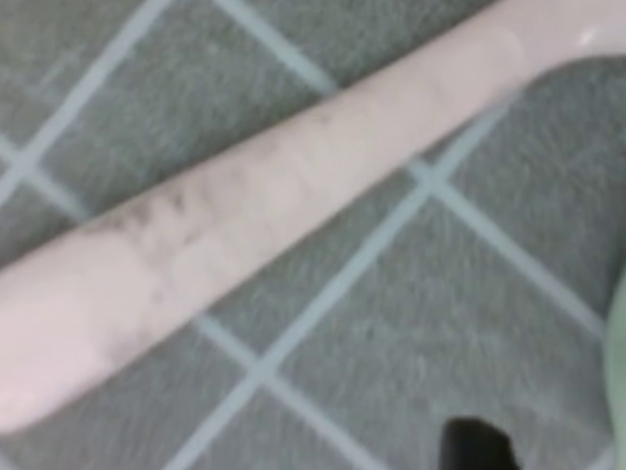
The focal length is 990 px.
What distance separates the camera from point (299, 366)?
0.509 feet

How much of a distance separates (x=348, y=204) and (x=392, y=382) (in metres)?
0.029

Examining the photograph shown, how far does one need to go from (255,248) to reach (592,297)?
5.2 centimetres

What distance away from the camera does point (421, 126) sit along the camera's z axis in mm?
146

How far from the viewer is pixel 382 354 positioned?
0.155m

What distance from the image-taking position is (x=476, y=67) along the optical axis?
0.144m

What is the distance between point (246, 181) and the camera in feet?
0.475

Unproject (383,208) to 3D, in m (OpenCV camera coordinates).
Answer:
(0.011, -0.004, 0.152)

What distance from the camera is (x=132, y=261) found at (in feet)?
0.477

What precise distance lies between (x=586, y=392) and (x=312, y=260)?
0.047 metres

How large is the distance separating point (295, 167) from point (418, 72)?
0.074 ft

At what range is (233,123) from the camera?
15.1 cm

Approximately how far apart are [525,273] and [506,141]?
21 millimetres

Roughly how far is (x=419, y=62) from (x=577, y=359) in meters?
0.052

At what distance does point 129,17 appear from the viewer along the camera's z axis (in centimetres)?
15.0

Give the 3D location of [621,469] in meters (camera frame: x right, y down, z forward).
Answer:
(0.048, 0.036, 0.155)

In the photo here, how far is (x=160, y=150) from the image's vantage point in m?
0.152

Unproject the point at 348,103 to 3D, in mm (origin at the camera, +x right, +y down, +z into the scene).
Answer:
(5, -19, 145)
